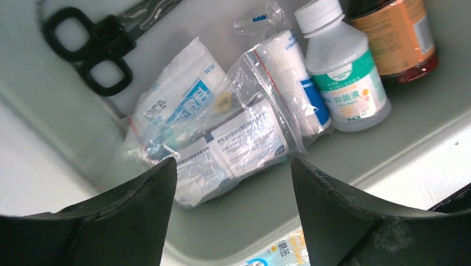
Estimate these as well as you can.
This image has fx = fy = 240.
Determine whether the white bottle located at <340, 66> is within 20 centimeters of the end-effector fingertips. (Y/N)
Y
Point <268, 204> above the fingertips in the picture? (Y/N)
N
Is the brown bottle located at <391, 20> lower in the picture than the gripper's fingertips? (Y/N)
N
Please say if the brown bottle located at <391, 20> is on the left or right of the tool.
right
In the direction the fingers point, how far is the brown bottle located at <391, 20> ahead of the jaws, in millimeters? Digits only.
77
